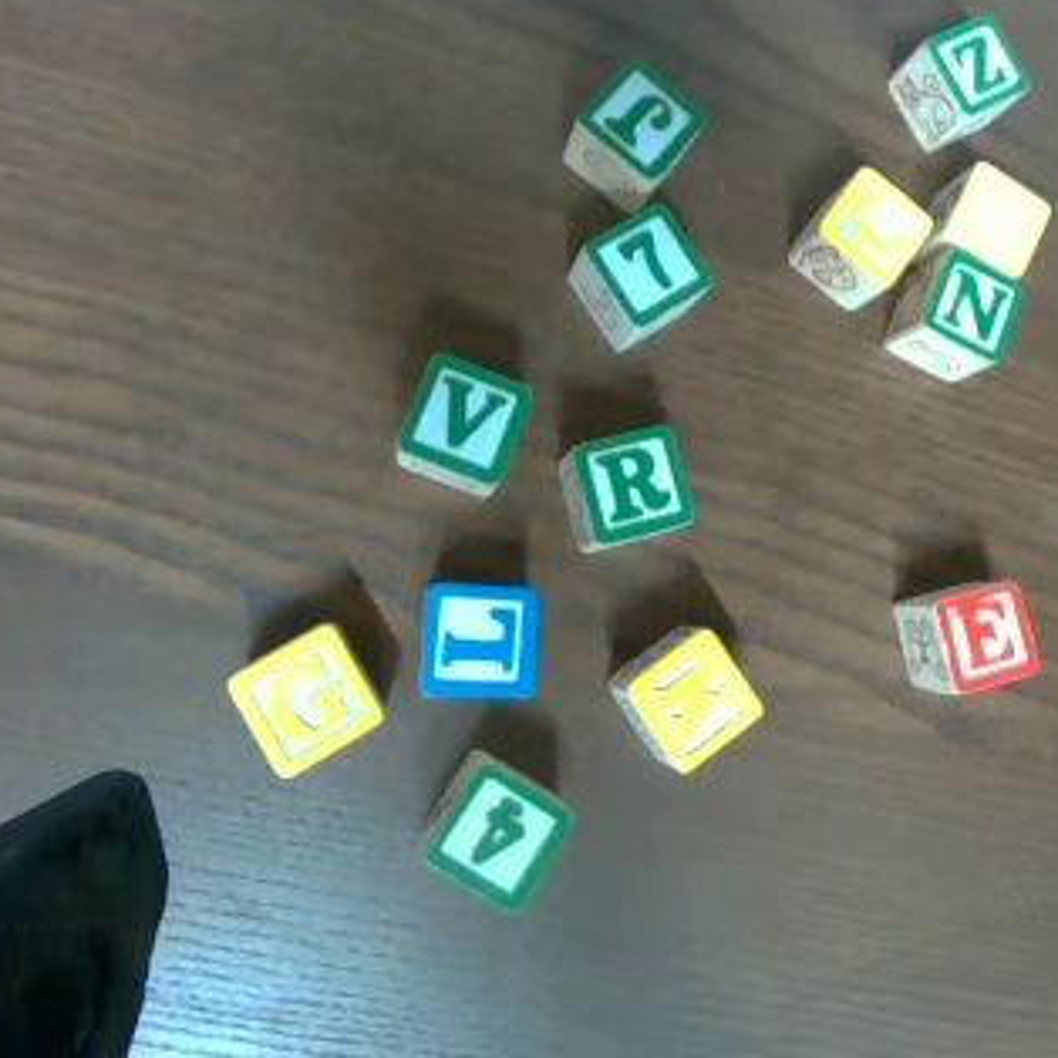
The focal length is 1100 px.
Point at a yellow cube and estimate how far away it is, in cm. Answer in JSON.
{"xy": [682, 692], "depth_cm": 30.7}
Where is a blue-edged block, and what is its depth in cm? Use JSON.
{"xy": [480, 618], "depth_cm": 29.7}
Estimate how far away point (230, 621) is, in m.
0.309
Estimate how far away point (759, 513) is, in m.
0.353
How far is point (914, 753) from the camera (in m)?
0.355
